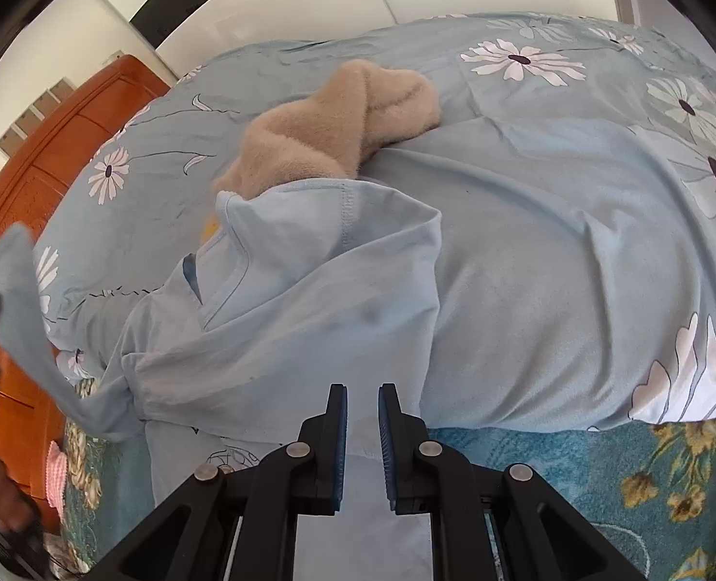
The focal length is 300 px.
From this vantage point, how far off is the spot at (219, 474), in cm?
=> 6.3 centimetres.
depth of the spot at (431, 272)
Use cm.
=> 16.0 centimetres or so.
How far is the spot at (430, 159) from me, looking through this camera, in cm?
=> About 23.7 centimetres.
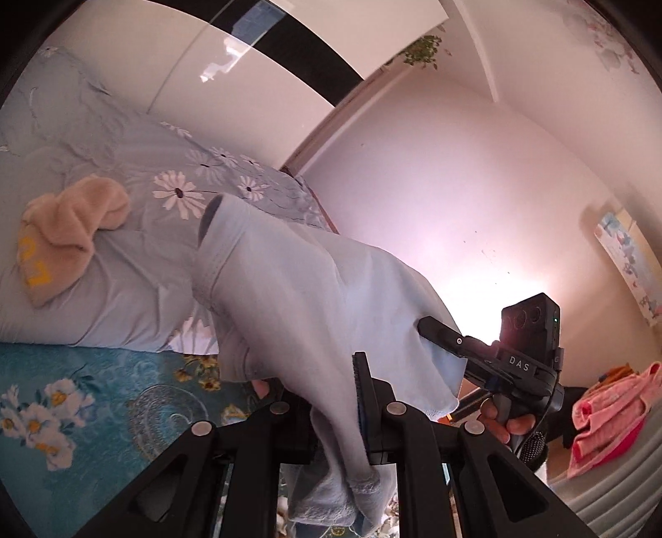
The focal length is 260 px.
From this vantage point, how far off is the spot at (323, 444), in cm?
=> 7.2 centimetres.
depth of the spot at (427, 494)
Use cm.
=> 4.0 centimetres or so.
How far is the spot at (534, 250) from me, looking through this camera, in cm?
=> About 154.6 centimetres.
